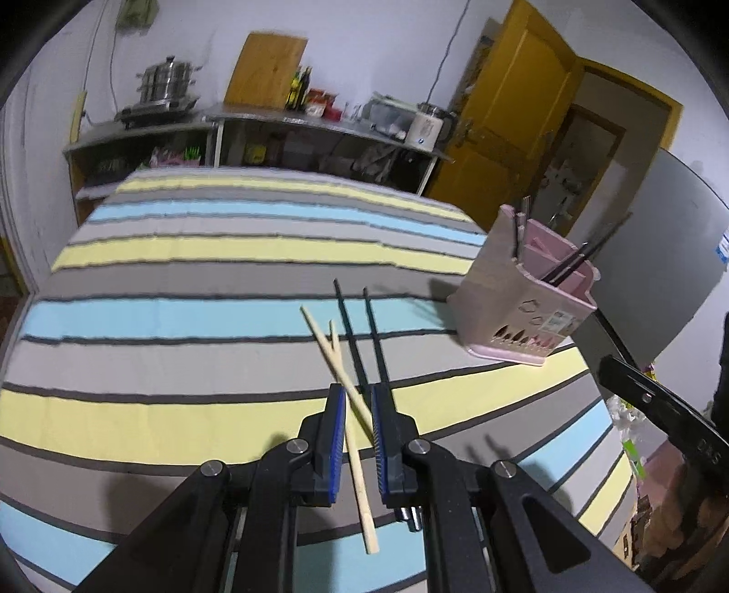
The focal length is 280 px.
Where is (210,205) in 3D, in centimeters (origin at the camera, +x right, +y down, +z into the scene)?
(-21.4, -16.0, 33.5)

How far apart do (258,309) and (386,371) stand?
127 mm

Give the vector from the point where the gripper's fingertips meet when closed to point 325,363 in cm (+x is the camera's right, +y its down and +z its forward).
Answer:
(-2.8, 0.2, 9.7)

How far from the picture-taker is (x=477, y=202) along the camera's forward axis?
1.618m

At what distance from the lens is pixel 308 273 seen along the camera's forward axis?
29.6 cm

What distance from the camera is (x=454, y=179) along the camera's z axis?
142.7 cm

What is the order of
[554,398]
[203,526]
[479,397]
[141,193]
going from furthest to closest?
[141,193]
[554,398]
[479,397]
[203,526]

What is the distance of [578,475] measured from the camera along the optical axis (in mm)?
208

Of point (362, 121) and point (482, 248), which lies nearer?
point (482, 248)

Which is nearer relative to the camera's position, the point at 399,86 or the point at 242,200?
the point at 242,200

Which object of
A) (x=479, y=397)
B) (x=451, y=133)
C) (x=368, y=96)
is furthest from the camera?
(x=368, y=96)

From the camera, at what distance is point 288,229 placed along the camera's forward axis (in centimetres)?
34.2

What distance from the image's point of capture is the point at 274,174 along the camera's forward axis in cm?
46.8

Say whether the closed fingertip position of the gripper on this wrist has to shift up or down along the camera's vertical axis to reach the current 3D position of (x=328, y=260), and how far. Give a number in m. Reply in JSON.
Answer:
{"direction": "up", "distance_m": 0.102}

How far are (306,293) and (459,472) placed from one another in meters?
0.234

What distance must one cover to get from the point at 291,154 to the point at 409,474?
1.556 meters

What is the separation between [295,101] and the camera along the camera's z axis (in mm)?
1098

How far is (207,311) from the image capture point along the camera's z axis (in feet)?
0.728

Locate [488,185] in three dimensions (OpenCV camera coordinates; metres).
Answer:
(0.823, -0.859, 1.529)

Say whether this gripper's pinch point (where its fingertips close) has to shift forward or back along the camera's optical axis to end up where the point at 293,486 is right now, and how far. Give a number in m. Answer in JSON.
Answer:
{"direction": "back", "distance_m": 0.064}

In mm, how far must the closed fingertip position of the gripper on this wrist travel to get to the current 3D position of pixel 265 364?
108

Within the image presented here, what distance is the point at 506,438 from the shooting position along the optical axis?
8.77 inches

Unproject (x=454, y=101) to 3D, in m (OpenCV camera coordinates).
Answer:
(0.607, -1.410, 1.346)

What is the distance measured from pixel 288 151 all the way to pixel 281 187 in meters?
1.080

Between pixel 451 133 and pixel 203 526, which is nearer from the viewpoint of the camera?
pixel 203 526

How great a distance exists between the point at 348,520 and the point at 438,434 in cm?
10.1

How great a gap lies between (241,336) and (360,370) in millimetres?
104
